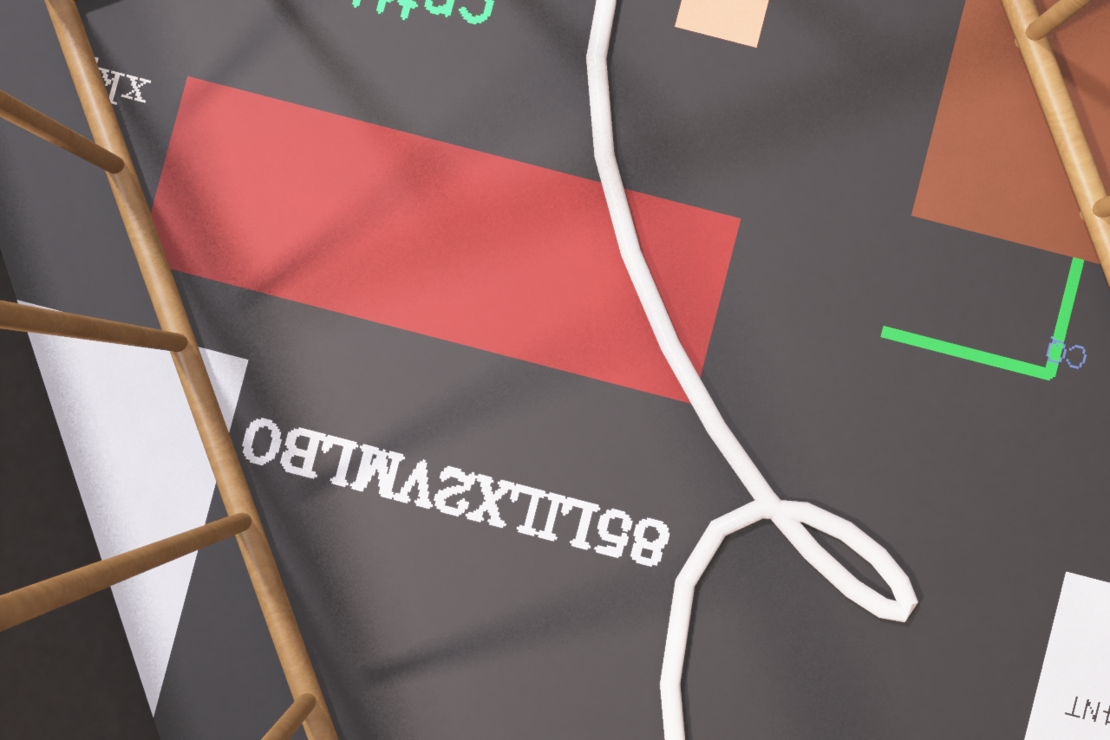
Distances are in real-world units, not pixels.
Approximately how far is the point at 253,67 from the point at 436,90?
1.94 inches

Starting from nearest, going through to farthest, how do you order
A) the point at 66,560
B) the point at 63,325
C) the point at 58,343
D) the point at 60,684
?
the point at 63,325 < the point at 60,684 < the point at 66,560 < the point at 58,343

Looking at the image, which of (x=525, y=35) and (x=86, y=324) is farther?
(x=525, y=35)

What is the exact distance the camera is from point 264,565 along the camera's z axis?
1.047 ft

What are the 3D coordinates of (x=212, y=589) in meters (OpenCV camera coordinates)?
(-0.090, 0.058, 0.327)

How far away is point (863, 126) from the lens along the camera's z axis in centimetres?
33.0

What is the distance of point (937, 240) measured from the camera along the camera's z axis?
32.9 cm

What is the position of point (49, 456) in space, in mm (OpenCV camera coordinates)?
(-128, 22, 315)

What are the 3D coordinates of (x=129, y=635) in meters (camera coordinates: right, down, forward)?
(-0.112, 0.070, 0.327)

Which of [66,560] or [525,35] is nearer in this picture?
[66,560]

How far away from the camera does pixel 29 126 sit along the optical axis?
267 mm

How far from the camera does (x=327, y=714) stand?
320 millimetres

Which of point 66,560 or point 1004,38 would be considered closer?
point 66,560

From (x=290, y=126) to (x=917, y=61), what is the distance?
16.8 centimetres

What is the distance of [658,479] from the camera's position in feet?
1.075

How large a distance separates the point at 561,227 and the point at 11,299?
145 mm

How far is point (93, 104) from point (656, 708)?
0.215m

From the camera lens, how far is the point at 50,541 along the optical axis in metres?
0.299

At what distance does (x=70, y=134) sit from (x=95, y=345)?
65 mm

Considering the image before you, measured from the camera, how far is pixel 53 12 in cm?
32.3

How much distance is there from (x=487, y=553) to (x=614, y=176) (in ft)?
0.343

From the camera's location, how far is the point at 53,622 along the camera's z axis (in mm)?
286

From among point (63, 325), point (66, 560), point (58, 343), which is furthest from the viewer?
point (58, 343)
